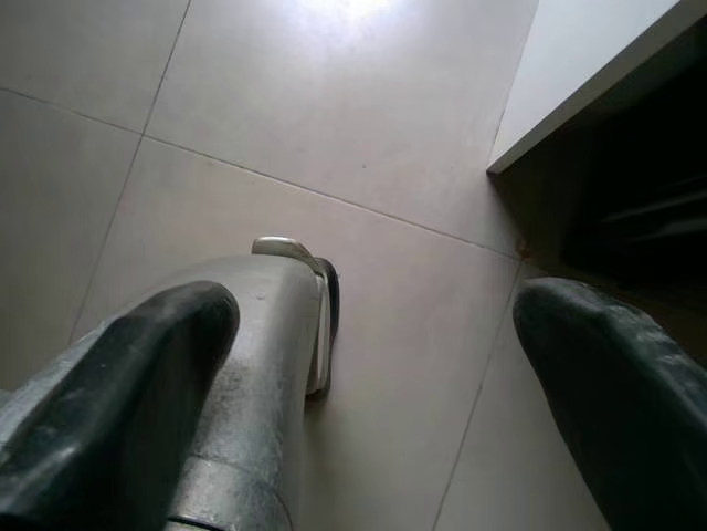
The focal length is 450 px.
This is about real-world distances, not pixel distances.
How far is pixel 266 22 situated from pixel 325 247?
335 mm

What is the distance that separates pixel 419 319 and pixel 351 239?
5.79 inches

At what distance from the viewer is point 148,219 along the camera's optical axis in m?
0.635

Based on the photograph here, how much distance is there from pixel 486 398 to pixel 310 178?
1.304 feet

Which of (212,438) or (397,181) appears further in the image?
(397,181)

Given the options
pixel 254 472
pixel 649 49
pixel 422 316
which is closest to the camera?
pixel 254 472

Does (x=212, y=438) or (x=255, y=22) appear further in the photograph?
(x=255, y=22)

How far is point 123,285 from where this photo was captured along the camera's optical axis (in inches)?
25.04

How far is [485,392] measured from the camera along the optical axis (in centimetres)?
63.5

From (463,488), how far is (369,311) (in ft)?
0.927

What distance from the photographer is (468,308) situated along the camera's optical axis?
0.637 m

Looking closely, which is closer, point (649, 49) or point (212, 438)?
point (212, 438)

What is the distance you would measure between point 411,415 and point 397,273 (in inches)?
7.86

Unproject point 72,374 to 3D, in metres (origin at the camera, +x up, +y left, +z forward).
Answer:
(-0.015, 0.038, 0.061)

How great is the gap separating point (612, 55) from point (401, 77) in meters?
0.340

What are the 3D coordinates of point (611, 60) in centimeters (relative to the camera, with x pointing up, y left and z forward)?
(15.3, -19.6, 34.2)

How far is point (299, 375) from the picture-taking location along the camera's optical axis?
0.152 metres

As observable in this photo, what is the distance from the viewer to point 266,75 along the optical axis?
642mm

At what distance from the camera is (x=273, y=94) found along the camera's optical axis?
0.639 meters

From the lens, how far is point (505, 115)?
0.627 m

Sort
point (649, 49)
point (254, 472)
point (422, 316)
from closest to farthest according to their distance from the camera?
point (254, 472) → point (649, 49) → point (422, 316)

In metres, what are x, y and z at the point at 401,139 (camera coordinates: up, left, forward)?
(0.171, -0.067, 0.636)

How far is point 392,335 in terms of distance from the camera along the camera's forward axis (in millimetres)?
634
